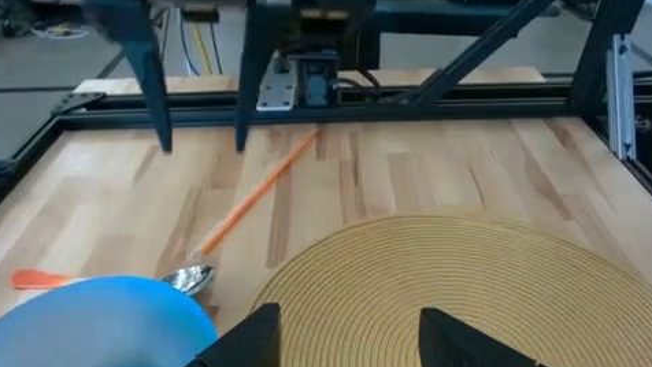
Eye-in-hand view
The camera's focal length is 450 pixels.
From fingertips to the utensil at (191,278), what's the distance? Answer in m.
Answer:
About 0.290 metres.
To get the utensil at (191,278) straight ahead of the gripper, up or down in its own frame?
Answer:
Down.
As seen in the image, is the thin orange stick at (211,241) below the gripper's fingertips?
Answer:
No.
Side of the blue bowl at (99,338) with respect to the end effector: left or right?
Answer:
Left.
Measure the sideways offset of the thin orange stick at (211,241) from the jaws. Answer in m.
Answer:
Left: 0.113 metres.
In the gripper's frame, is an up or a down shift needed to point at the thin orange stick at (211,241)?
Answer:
Down.
